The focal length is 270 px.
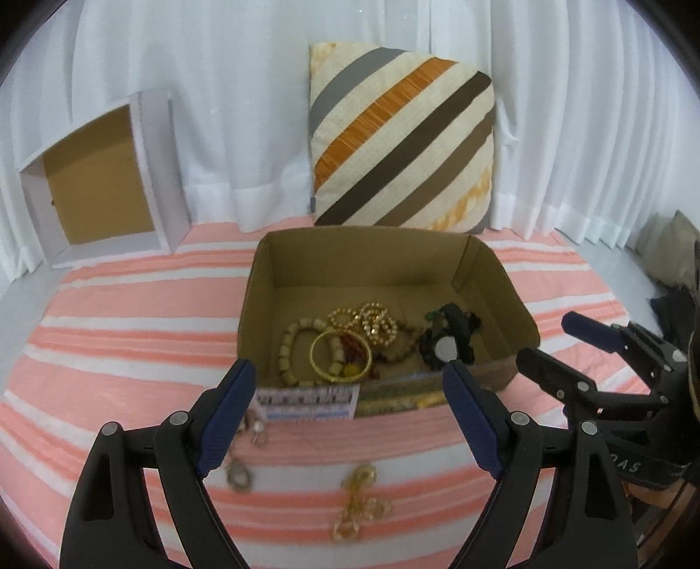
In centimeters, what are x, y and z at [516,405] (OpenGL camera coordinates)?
(19.8, -13.5, -24.9)

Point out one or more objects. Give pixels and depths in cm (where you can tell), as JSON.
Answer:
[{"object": "pink-and-white striped cloth", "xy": [110, 350]}, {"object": "striped cushion", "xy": [403, 136], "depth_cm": 40.8}, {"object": "gold chain", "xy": [359, 504]}, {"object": "cardboard box", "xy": [258, 298], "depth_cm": 28.0}, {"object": "gold bangle", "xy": [340, 355]}, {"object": "white curtain", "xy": [219, 88], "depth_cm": 34.1}]

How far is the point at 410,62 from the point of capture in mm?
359

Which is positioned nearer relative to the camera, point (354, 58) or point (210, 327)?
point (210, 327)

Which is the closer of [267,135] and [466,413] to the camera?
[466,413]

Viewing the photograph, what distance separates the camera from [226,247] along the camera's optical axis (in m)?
0.458

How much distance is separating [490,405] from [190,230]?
0.597 metres

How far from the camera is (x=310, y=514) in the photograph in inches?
6.59

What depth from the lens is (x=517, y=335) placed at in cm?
25.9

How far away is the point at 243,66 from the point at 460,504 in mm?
647

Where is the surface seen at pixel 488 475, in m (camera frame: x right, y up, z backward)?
(0.137, -0.182, -0.190)

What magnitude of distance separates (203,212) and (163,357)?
356 millimetres

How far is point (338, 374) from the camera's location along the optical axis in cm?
26.8

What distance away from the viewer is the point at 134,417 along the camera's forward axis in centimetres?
20.5

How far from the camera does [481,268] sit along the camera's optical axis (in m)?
0.337

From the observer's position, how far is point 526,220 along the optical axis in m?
0.540

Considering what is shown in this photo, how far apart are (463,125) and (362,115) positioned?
20.1cm

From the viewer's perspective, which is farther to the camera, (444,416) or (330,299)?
(330,299)
